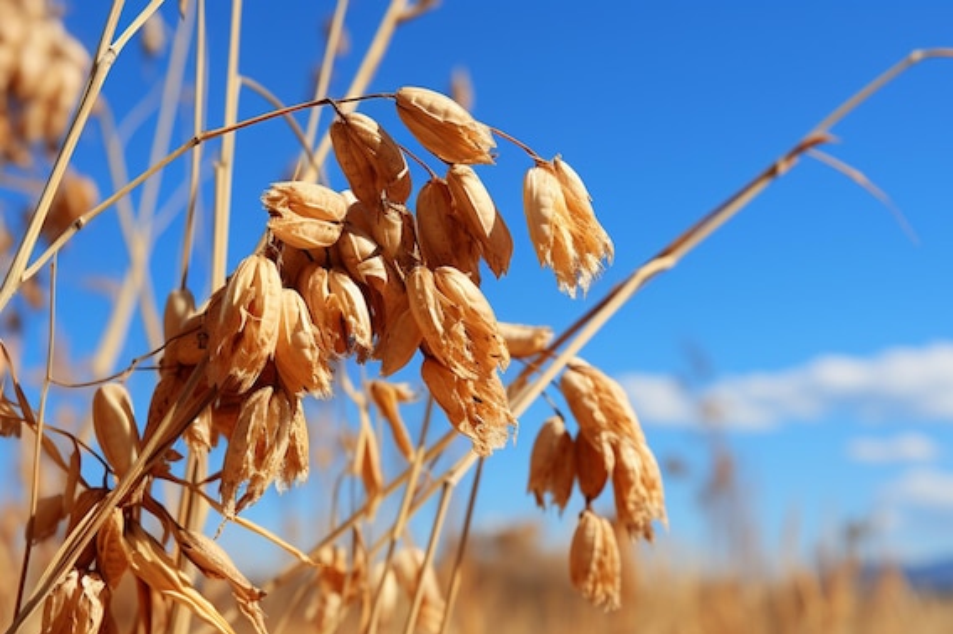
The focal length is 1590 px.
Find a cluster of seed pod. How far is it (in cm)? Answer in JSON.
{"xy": [373, 292], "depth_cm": 28.8}
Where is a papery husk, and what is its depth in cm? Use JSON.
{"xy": [445, 126], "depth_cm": 28.8}
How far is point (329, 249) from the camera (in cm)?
28.4
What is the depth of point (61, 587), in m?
0.282
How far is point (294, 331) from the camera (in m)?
0.270
